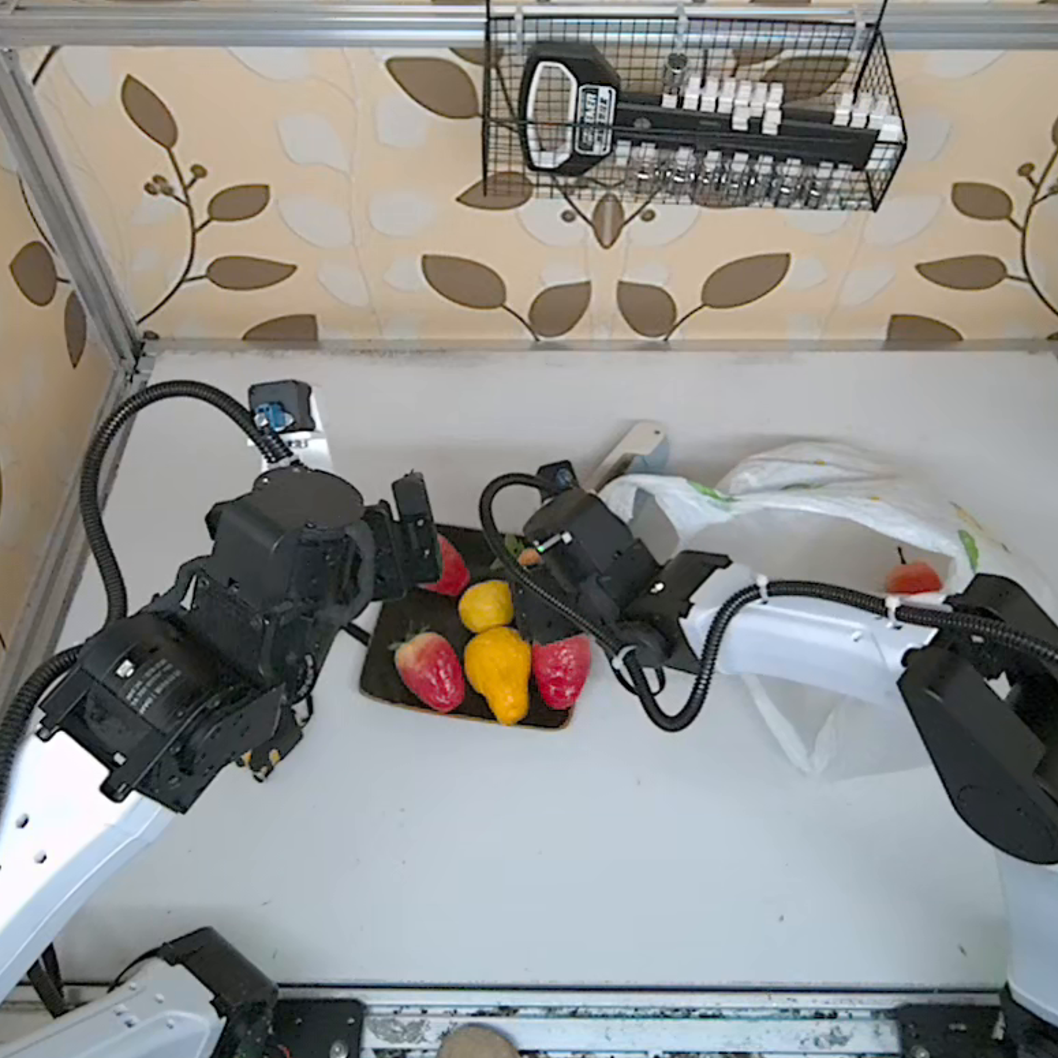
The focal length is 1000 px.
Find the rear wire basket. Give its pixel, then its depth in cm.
(578, 107), 85.0 cm
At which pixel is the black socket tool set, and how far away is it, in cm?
(740, 137), 83.6 cm
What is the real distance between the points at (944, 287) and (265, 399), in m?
0.905
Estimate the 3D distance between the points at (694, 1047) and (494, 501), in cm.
44.1
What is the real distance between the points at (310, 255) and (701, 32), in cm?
50.7
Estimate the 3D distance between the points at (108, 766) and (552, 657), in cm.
50.3
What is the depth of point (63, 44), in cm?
97.7
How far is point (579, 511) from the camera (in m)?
0.732
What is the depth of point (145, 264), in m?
1.183
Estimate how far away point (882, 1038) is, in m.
0.770
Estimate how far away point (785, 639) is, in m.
0.605
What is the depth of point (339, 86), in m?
1.001
